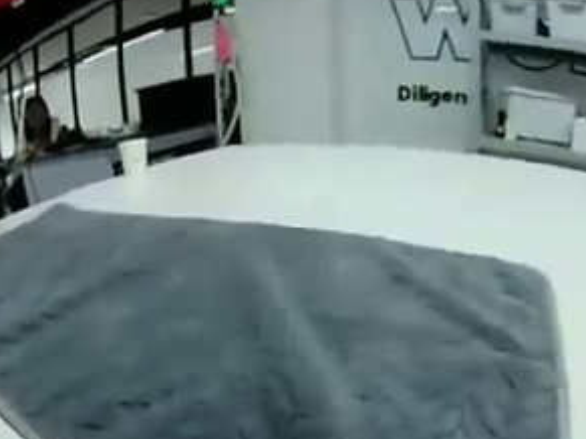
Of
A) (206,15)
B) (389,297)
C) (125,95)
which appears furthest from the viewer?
(125,95)

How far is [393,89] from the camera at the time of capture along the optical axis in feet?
9.06

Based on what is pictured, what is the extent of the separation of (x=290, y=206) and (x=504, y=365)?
1.317 ft

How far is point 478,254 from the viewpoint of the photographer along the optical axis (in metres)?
0.38

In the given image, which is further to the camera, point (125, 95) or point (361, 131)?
point (125, 95)

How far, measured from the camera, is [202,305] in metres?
0.30

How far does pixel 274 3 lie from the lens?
9.218 ft

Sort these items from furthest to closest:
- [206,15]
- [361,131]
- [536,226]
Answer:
[206,15], [361,131], [536,226]

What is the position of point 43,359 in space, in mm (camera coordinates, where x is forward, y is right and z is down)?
(245, -173, 87)

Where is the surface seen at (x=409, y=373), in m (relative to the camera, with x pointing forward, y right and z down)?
(0.210, 0.062, 0.080)

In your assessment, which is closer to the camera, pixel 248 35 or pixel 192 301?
pixel 192 301

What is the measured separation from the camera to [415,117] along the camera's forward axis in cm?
274.2

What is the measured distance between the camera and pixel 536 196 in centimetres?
62.6

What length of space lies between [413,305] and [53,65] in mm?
6505

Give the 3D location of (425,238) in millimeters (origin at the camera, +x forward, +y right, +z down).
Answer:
(426, 137, 17)

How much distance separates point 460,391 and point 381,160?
816 mm

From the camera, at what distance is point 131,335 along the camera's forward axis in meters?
0.27

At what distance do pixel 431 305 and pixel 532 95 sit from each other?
222.6 centimetres

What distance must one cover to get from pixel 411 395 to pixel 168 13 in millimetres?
4808

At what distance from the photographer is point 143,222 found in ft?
1.75

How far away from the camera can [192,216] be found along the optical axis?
1.826ft

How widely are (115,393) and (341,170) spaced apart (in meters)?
0.69

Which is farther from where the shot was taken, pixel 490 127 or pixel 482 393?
pixel 490 127
